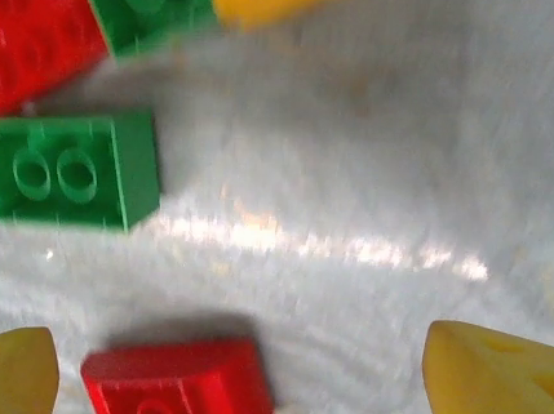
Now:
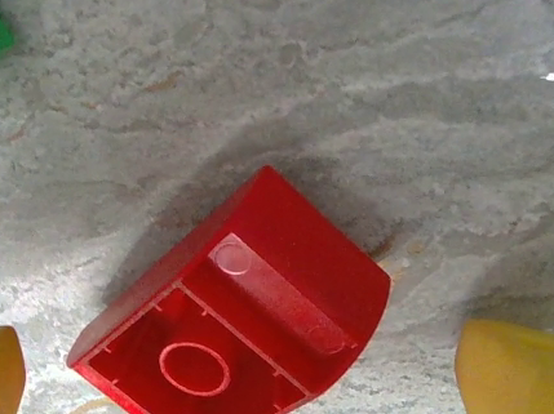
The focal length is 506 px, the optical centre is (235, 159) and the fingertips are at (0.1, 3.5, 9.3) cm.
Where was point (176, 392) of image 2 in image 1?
out of view
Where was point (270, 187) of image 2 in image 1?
[245, 353]
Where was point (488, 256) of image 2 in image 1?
out of view
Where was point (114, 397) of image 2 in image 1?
[97, 407]
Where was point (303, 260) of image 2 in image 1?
[242, 400]
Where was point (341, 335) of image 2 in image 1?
out of view
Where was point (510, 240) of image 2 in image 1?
out of view
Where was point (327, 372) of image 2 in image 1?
out of view
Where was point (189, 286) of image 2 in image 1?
[183, 387]
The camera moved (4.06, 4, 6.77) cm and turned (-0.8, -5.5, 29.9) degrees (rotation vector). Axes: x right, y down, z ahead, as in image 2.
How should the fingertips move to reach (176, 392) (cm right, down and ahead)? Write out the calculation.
Match in image 1: out of view, so can't triangulate
Estimated depth ≈ 10.2 cm
Right of the camera = (x − centre x) × depth / focal length = (176 − 235) × 10.2 / 506 = -1.2 cm
Down from the camera = (y − centre y) × depth / focal length = (392 − 159) × 10.2 / 506 = 4.7 cm
From the fingertips = (right, down, depth) − fingertips = (-1.2, 4.7, 10.2) − (0.1, 3.5, 9.3) = (-1.3, 1.2, 0.9) cm
If I closed now, would that point be between the fingertips? maybe
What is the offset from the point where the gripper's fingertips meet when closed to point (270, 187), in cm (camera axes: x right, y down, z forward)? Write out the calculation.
Match in image 1: (245, 353)
Lens distortion: small
Corrected for the turn = (245, 353) rotated by (0.8, 5.5, -29.9) degrees = (386, 305)
Disparity in y = 305 − 187 = 118 px
Pixels from centre = 305 − 159 = 146 px
Depth = (focal length × move down − pixels from centre × move ahead) / disparity = (506 × 4 − 146 × 6.77) / 118 = (2024 − 988.42) / 118 = 1035.58 / 118 = 8.8 cm
Right of the camera = (x − centre x) × depth / focal length = (270 − 235) × 8.8 / 506 = 0.6 cm
Down from the camera = (y − centre y) × depth / focal length = (187 − 159) × 8.8 / 506 = 0.5 cm
From the fingertips = (right, down, depth) − fingertips = (0.6, 0.5, 8.8) − (0.1, 3.5, 9.3) = (0.5, -3.0, -0.5) cm
If I closed now, would that point be between the fingertips? no
